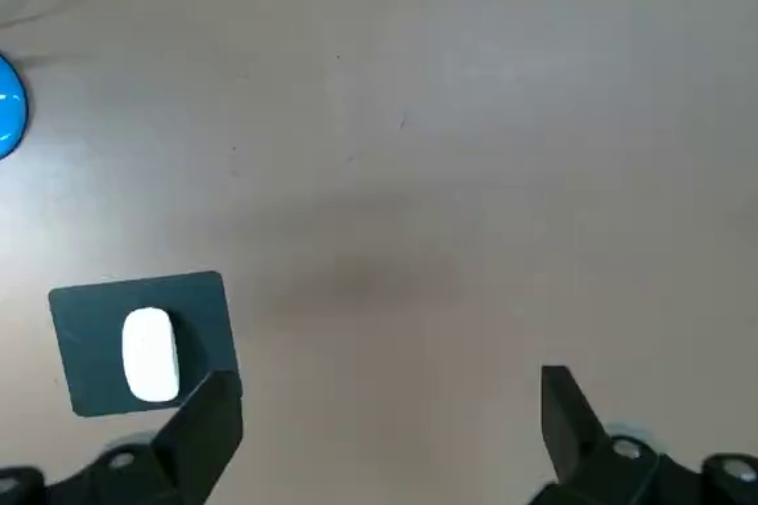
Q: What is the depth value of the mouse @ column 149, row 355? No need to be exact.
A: 58 cm
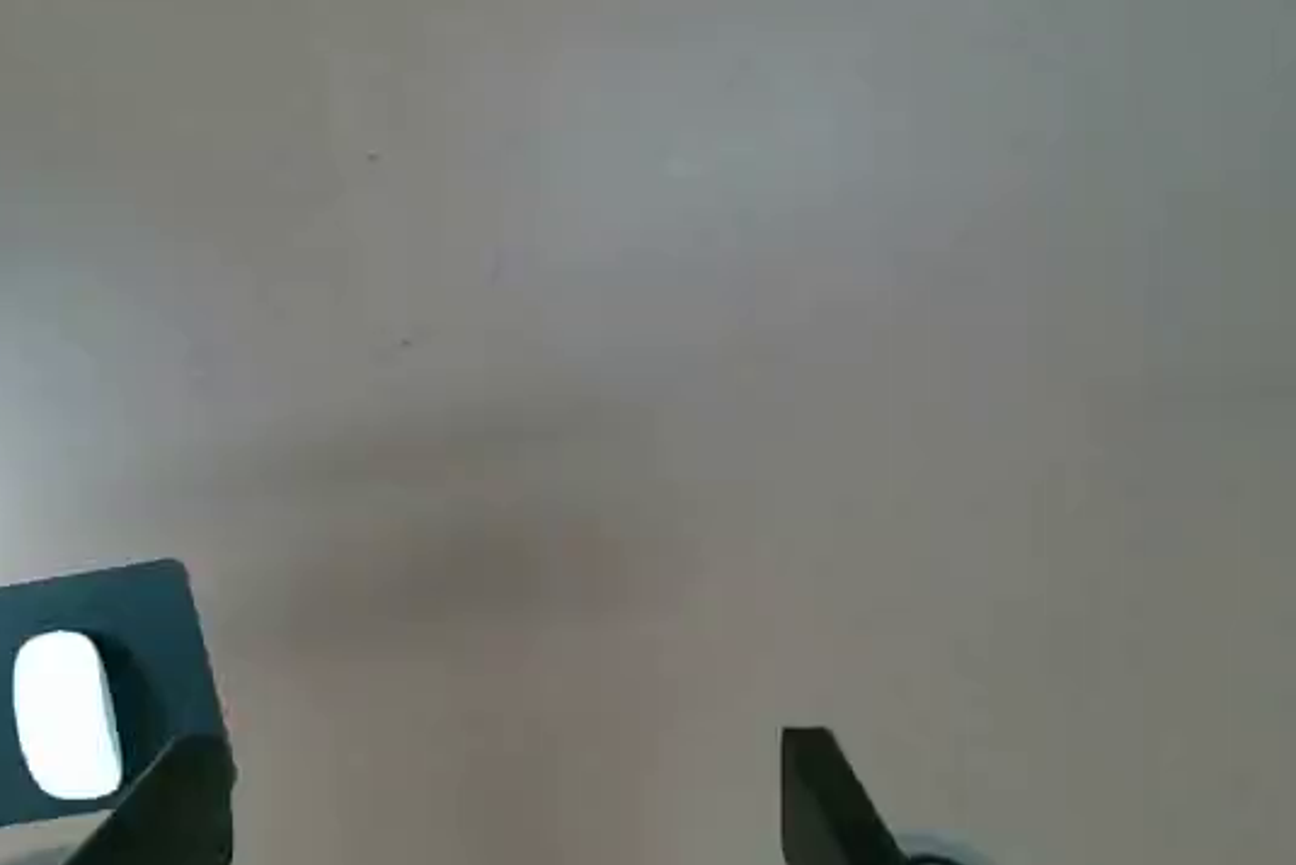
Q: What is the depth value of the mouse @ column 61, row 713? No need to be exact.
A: 59 cm
